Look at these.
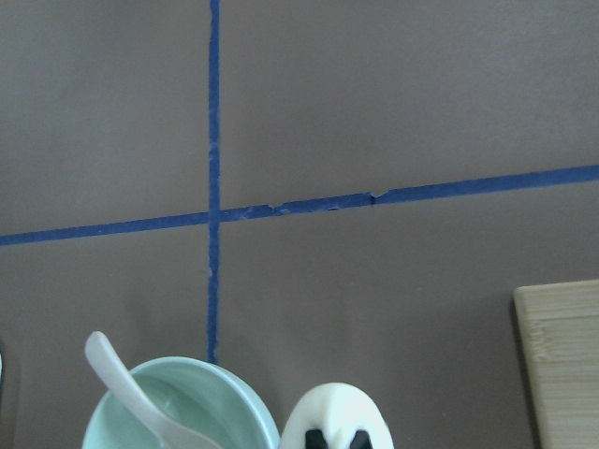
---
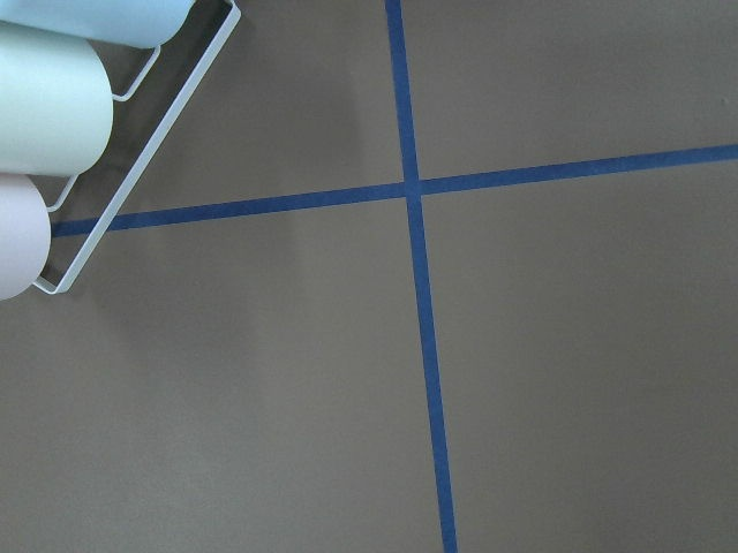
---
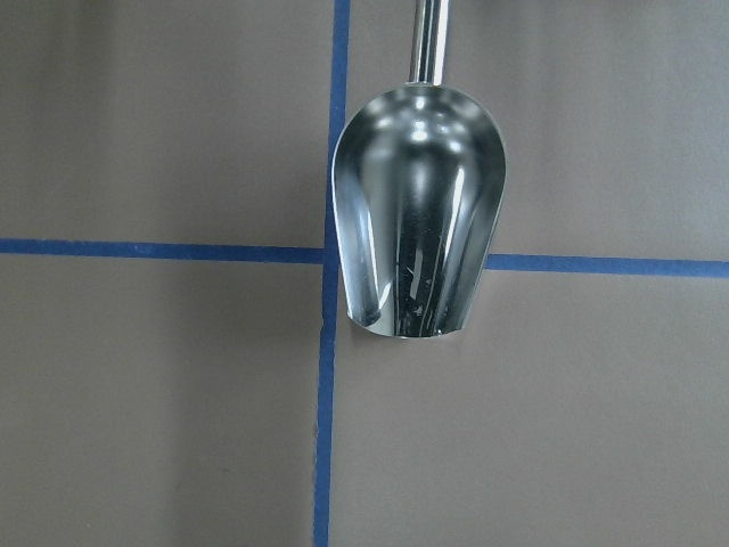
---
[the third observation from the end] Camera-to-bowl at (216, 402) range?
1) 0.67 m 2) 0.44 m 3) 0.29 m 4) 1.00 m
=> 3)
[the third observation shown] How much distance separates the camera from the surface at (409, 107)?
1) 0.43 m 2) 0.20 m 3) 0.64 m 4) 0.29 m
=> 4)
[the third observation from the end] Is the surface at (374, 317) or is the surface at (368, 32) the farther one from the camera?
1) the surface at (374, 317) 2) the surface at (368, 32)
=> 2)
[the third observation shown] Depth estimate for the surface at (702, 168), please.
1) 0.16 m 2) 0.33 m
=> 2)
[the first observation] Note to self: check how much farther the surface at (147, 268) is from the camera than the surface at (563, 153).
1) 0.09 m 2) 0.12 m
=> 1)
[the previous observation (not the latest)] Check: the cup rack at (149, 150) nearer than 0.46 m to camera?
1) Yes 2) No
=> 1)
